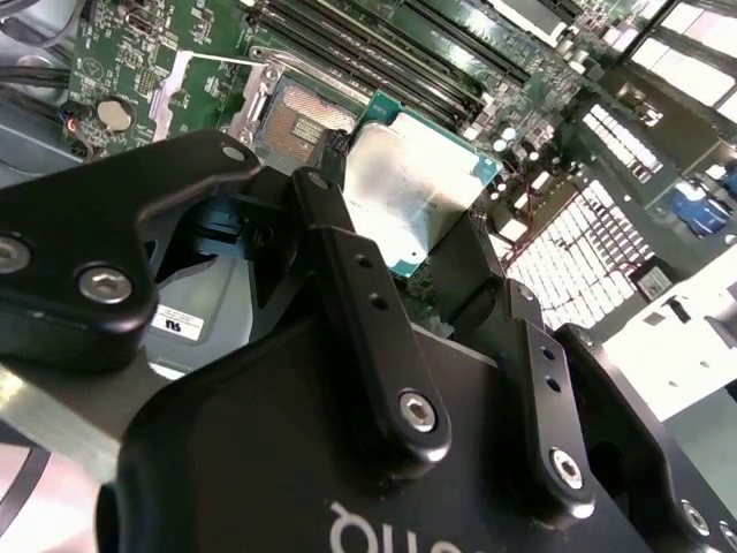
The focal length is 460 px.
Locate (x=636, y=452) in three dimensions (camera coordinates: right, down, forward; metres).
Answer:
(0.059, 0.039, 0.099)

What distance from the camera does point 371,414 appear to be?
0.065m

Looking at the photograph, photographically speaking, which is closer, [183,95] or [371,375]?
[371,375]

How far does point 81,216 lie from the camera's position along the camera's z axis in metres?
0.071

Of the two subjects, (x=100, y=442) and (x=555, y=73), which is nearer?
(x=100, y=442)

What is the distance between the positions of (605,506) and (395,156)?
0.105 m

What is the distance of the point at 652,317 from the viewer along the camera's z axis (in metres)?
0.201

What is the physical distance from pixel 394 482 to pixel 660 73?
0.888 feet

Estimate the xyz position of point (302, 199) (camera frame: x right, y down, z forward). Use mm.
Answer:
(-15, -17, 106)

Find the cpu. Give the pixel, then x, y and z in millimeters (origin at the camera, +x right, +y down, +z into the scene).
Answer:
[409,190], at (14, -27, 150)

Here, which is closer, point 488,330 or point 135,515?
point 135,515

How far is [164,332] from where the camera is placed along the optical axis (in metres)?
0.250

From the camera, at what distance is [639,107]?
23.5cm

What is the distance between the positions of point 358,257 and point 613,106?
236 millimetres

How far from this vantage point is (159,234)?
3.41 inches

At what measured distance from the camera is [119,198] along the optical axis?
3.06 inches

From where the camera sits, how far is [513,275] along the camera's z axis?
0.319 metres

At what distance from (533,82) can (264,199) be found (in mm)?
237
